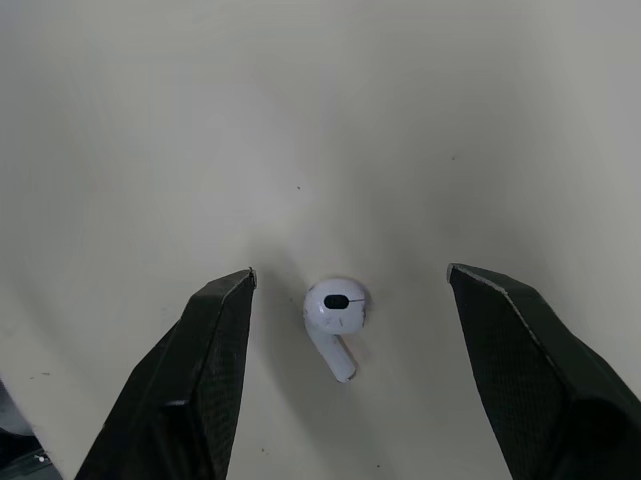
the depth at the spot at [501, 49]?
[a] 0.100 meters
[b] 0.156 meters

[a] 0.100 meters

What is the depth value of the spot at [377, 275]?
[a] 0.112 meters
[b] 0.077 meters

[a] 0.112 meters

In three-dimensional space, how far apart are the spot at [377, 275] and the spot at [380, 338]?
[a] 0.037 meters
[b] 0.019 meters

[b] 0.019 meters

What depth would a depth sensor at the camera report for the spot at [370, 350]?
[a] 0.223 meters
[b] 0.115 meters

[b] 0.115 meters

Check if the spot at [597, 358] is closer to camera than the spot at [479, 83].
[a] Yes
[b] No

[a] Yes

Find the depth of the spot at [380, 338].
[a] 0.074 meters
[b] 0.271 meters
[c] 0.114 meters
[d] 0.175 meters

[c] 0.114 meters

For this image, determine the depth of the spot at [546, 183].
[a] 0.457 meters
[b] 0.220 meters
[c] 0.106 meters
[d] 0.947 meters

[c] 0.106 meters

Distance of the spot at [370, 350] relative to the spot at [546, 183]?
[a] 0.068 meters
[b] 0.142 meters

[a] 0.068 meters

